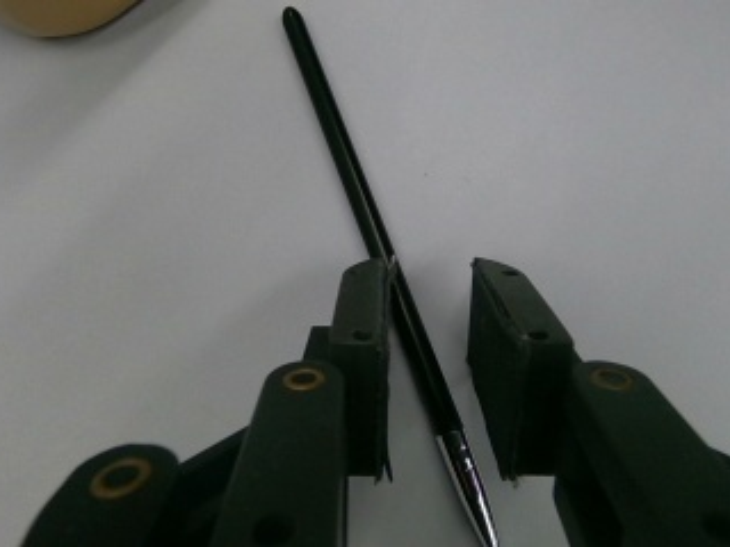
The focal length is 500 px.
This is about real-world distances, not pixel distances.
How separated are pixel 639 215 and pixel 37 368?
0.144m

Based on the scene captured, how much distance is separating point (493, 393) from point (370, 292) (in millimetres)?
26

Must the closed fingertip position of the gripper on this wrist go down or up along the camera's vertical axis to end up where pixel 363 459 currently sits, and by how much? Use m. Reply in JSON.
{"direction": "down", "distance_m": 0.021}

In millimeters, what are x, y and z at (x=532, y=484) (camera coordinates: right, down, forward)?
(35, 44, 102)

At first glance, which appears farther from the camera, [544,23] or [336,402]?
[544,23]

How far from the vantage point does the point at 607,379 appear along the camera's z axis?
2.63 inches

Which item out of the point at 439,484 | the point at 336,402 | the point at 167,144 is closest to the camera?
the point at 336,402

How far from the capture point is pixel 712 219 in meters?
0.116

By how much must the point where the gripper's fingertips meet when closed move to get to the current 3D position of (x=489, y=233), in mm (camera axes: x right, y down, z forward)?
(17, -17, 4)

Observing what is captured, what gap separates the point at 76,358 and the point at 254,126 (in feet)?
0.226

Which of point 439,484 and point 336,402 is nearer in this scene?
point 336,402

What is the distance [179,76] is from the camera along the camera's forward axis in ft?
0.431

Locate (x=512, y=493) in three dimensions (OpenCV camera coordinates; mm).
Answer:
(31, 46, 102)

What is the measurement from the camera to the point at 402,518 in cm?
10.1

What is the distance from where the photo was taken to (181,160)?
4.91 inches

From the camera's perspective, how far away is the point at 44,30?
0.413 ft

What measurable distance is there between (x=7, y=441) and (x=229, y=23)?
0.377 ft

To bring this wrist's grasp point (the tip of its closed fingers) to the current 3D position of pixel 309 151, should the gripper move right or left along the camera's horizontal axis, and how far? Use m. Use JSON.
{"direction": "left", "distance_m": 0.027}

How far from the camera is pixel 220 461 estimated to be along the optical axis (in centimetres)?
6.6

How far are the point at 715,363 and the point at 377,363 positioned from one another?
84 millimetres

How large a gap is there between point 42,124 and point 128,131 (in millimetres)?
23

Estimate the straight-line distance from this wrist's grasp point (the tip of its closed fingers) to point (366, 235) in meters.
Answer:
0.021

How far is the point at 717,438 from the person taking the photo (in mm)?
103

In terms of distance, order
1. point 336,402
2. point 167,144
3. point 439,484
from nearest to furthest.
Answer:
point 336,402, point 439,484, point 167,144

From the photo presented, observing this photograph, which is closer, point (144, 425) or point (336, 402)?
point (336, 402)

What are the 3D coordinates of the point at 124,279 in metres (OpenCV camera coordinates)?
(-0.056, 0.001, 0.117)

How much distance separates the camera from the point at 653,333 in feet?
0.359
